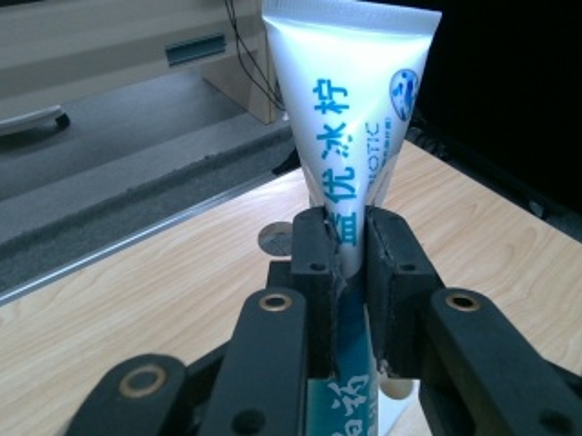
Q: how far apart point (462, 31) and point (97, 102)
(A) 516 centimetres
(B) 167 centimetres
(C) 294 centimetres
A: B
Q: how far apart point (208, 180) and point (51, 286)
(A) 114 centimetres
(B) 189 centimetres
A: A
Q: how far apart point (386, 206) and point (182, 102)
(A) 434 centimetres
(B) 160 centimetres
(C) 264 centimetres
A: B
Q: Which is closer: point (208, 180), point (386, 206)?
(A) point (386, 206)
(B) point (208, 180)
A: A
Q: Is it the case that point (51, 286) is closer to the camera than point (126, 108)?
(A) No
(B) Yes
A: B
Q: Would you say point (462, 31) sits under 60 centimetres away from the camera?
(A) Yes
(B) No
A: B
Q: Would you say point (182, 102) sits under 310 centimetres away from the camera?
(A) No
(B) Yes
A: B
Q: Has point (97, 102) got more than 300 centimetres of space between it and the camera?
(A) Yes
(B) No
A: B
